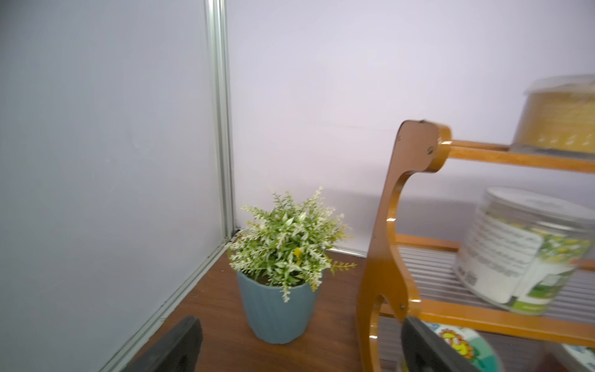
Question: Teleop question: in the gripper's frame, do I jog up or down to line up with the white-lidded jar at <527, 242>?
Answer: To aim directly at the white-lidded jar at <527, 242>, the end effector must shift, in its own frame, down.

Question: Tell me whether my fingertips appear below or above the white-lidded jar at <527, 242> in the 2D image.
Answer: In the 2D image, the fingertips are below the white-lidded jar at <527, 242>.

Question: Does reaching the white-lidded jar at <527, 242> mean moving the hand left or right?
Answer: The white-lidded jar at <527, 242> lies to the gripper's right.

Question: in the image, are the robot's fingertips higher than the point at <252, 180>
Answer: No.

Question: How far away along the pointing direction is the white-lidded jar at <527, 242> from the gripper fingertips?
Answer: In the gripper's forward direction, the gap from the tips to the white-lidded jar at <527, 242> measures 0.090 metres.

